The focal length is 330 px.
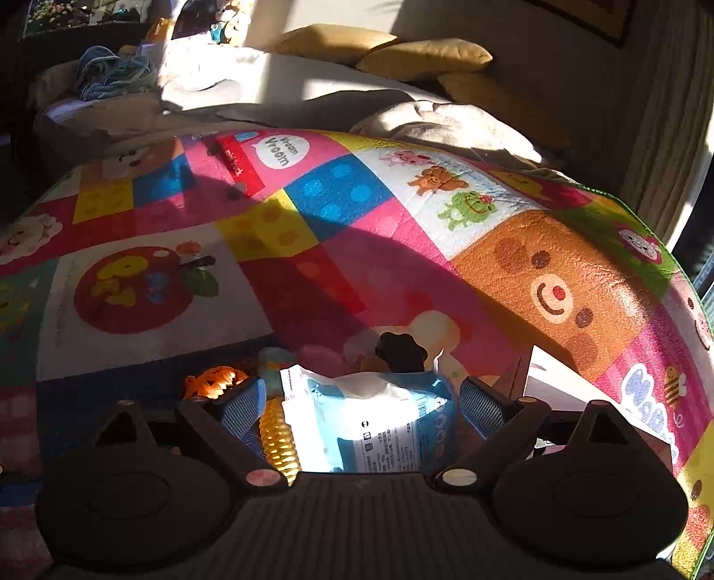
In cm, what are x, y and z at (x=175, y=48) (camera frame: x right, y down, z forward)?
(-91.2, -123.9, 108.5)

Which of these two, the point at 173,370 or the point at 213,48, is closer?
the point at 173,370

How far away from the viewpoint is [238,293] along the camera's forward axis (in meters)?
0.28

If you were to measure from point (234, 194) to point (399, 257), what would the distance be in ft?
0.76

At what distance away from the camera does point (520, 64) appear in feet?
2.57

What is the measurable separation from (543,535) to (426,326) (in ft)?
0.92

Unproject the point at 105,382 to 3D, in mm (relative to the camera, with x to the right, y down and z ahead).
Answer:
(-174, 56, 172)

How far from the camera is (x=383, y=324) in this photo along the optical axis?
312 mm

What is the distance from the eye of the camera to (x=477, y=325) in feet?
1.02

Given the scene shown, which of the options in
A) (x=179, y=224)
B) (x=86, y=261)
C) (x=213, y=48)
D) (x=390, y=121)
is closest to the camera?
(x=86, y=261)

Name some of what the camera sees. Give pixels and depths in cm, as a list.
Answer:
- pumpkin toy [214, 382]: 17.9 cm
- dark flower-shaped cap [399, 353]: 22.9 cm
- pouch [370, 420]: 15.8 cm
- corn [276, 437]: 16.9 cm
- white box [562, 388]: 23.5 cm

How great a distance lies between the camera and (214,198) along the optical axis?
0.40 meters

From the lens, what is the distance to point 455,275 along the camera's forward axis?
32.8 cm

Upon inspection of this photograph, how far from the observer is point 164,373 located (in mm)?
199

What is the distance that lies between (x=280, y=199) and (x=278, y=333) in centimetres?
19.7

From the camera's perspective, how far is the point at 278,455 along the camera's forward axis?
6.42 inches

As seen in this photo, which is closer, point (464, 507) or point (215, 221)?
point (464, 507)

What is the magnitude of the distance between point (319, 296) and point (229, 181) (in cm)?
22.9
